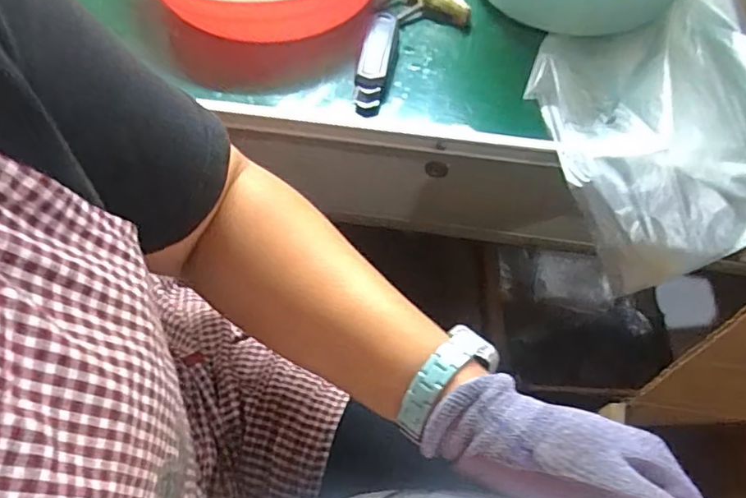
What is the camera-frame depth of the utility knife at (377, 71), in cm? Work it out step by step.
Edges: (389, 11), (363, 116)
Actual span across the line of sight ≈ 8.6 cm
Span in pixels = sqrt((389 - 363)^2 + (116 - 11)^2) = 108 px
Focal length ≈ 540 px
Distance from the camera = focal length * actual span / span in pixels = 540 * 8.6 / 108 = 43.0 cm
